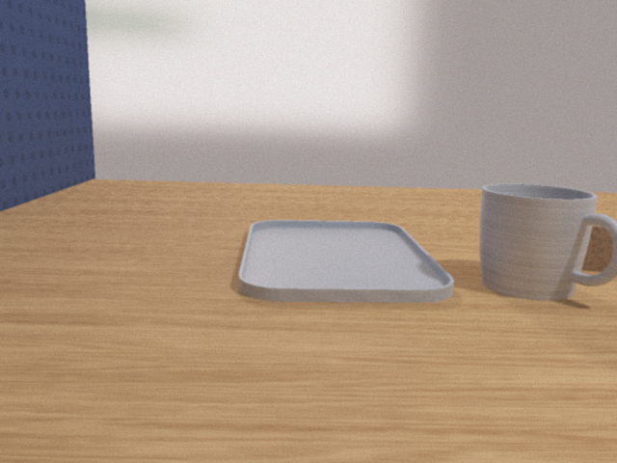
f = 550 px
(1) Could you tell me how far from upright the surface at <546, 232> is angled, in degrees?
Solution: 3
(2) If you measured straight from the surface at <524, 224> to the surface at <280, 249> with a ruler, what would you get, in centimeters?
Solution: 26.7
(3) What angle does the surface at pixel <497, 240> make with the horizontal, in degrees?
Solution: 85
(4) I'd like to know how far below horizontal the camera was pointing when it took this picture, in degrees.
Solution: 13
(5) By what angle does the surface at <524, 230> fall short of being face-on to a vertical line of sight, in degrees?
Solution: 87
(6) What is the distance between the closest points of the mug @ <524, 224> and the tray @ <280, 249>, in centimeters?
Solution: 3.3
